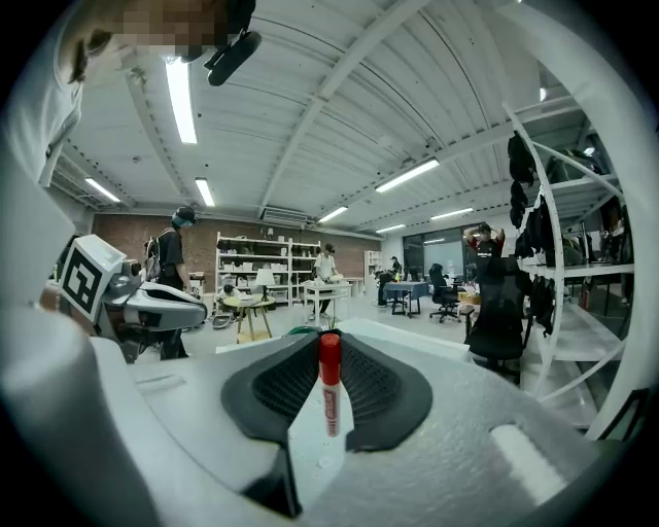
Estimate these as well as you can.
From the camera's point of view, is the spot at pixel column 291, row 181 or the spot at pixel column 360, row 123 farther away? Answer in a sentence.
Answer: Seen from the camera, of the spot at pixel column 360, row 123 and the spot at pixel column 291, row 181 the further one is the spot at pixel column 291, row 181.
How do the spot at pixel column 376, row 305 and the spot at pixel column 412, row 299 compare, which is closer to the camera? Answer in a sentence.
Answer: Of the spot at pixel column 376, row 305 and the spot at pixel column 412, row 299, the shallower in depth is the spot at pixel column 412, row 299.
Give the depth of the spot at pixel column 452, row 318 relative to the camera. Answer in a sentence.
Answer: From the lens, the spot at pixel column 452, row 318 is about 2.56 metres away.
